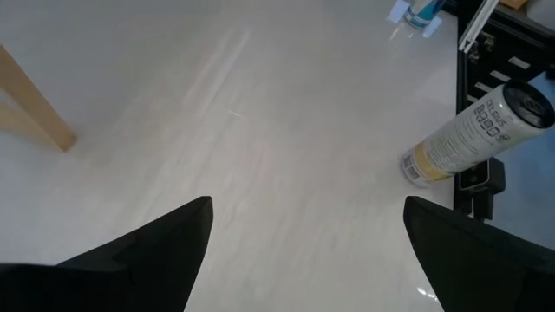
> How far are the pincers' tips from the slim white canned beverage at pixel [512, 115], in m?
The slim white canned beverage at pixel [512, 115] is 0.248 m away.
